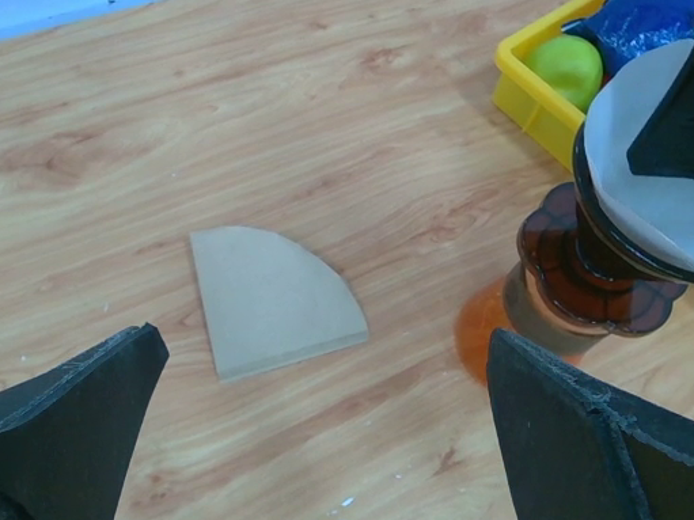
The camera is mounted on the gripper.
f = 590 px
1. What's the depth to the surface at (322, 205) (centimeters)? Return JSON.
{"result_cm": 48.9}
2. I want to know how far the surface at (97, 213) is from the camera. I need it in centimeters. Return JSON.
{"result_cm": 45.7}
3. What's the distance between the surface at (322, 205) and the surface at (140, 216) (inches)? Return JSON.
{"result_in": 5.8}
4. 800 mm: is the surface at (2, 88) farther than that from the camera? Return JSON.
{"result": false}
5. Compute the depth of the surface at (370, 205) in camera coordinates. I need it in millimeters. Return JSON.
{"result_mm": 495}
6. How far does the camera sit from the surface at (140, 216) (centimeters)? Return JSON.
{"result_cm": 46.0}
